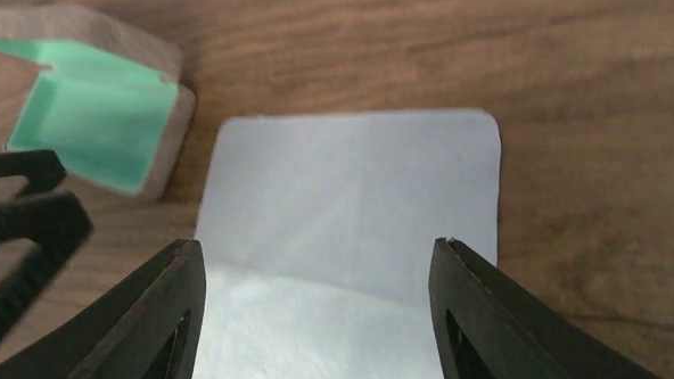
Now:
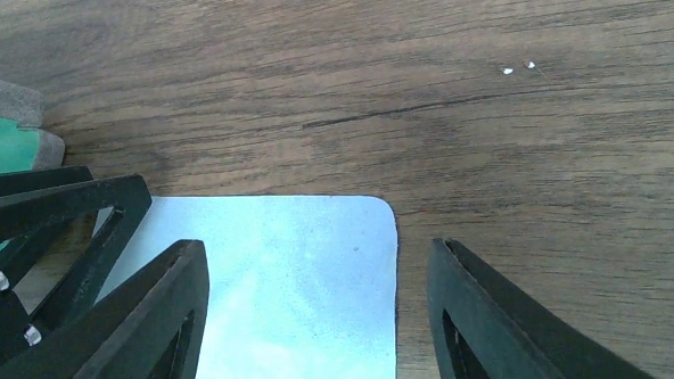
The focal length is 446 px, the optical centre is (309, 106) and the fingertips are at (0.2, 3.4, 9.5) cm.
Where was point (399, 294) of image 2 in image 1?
[501, 198]
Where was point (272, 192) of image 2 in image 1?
[378, 110]
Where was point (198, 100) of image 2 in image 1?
[308, 34]
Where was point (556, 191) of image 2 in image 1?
out of view
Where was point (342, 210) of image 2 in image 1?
[446, 124]
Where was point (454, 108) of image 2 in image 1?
[563, 26]
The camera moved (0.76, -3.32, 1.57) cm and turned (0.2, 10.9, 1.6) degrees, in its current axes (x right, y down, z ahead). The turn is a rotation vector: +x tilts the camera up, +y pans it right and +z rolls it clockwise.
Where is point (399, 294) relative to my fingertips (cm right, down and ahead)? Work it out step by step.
Match in image 1: (501, 198)
Lens distortion: small
Without the rotation = (501, 198) rotated by (-0.2, -10.9, -1.6) degrees = (409, 190)
Parallax in y = 190 - 294 = -104 px
Pixels from centre = 190 - 106 = 84 px
Depth = (focal length * move down - pixels from centre * move ahead) / parallax = (446 * (-3.32) - 84 * 1.57) / (-104) = (-1480.72 - 131.88) / (-104) = -1612.6 / (-104) = 15.5 cm
Right of the camera = (x - centre x) * depth / focal length = (399 - 309) * 15.5 / 446 = 3.1 cm
Down from the camera = (y - centre y) * depth / focal length = (294 - 106) * 15.5 / 446 = 6.5 cm
Offset = (right, down, depth) - fingertips = (3.1, 6.5, 15.5) - (0.2, 3.4, 9.5) = (2.9, 3.1, 6.0) cm
Between the fingers? no
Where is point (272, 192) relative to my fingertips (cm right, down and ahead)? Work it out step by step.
Match in image 1: (378, 110)
Lens distortion: small
Without the rotation = (378, 110) rotated by (-0.2, -10.9, -1.6) degrees = (293, 111)
Parallax in y = 111 - 192 = -81 px
Pixels from centre = 111 - 106 = 5 px
Depth = (focal length * move down - pixels from centre * move ahead) / parallax = (446 * (-3.32) - 5 * 1.57) / (-81) = (-1480.72 - 7.85) / (-81) = -1488.57 / (-81) = 18.4 cm
Right of the camera = (x - centre x) * depth / focal length = (272 - 309) * 18.4 / 446 = -1.5 cm
Down from the camera = (y - centre y) * depth / focal length = (192 - 106) * 18.4 / 446 = 3.5 cm
Offset = (right, down, depth) - fingertips = (-1.5, 3.5, 18.4) - (0.2, 3.4, 9.5) = (-1.7, 0.1, 8.9) cm
Between the fingers? no
